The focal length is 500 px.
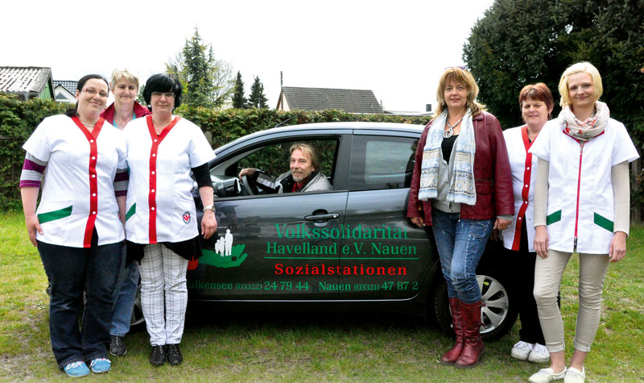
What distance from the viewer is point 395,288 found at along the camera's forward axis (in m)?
3.51

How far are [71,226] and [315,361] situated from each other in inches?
70.2

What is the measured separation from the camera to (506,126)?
991cm

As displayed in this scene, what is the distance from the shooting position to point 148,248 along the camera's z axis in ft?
10.6

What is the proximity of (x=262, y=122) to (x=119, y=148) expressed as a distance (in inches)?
281

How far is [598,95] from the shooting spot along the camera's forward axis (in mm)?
2877

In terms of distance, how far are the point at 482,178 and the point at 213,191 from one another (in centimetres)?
184

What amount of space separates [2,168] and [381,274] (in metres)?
8.20

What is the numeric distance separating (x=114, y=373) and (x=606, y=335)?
3616 mm

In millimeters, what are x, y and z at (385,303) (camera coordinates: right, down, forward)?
(455, 796, 3555)

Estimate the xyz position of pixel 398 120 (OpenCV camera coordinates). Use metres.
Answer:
(1.77, -1.65, 11.62)

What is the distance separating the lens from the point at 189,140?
3.23 metres

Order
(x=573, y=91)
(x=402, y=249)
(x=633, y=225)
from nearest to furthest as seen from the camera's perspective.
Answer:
(x=573, y=91) → (x=402, y=249) → (x=633, y=225)

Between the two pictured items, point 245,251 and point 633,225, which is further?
point 633,225

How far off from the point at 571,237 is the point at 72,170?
9.70ft

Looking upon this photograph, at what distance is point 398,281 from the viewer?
3.49 m

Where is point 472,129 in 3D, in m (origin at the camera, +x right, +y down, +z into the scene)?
(0.93, -0.38, 3.09)

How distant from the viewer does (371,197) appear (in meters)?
3.48

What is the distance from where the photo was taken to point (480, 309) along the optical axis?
3377 mm

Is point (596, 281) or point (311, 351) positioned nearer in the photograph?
point (596, 281)

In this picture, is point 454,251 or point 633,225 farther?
point 633,225

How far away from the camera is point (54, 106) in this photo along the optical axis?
9.27m

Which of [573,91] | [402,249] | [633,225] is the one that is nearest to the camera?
[573,91]
